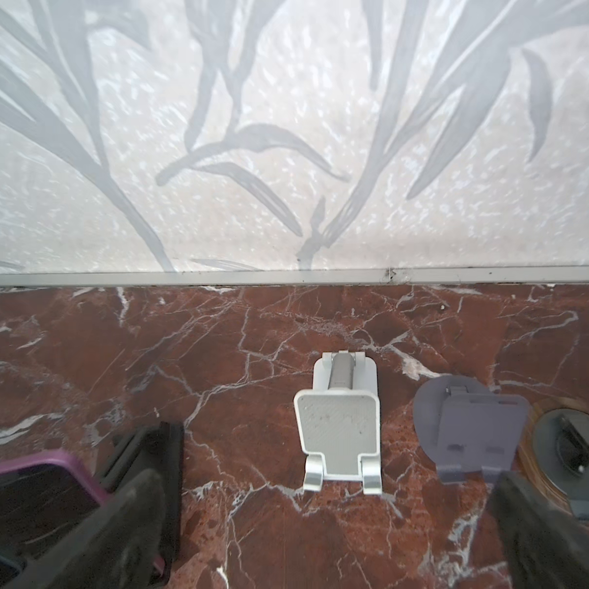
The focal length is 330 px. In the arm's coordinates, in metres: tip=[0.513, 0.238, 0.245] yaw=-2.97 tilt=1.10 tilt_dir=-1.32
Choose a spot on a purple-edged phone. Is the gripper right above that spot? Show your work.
Purple-edged phone: pixel (36, 494)
Spot straight below the gripper: (363, 531)
Error right in the picture ≈ -0.193 m
Error up in the picture ≈ 0.015 m
Picture right, in the arm's axes = (cos(yaw), sin(yaw)) = (cos(-2.97), sin(-2.97)) = (-0.985, -0.171)
Picture up, in the arm's axes = (-sin(yaw), cos(yaw)) = (0.171, -0.985)
Move = error right * picture right + error up * picture up = -0.193 * (-0.985, -0.171) + 0.015 * (0.171, -0.985) = (0.193, 0.018) m
Goal = tip + move = (0.513, 0.238) + (0.193, 0.018) = (0.706, 0.256) m
Distance to move = sqrt(0.193^2 + 0.018^2) = 0.194 m
Lined up (within 0.02 m)? 0.194 >= 0.02, so no
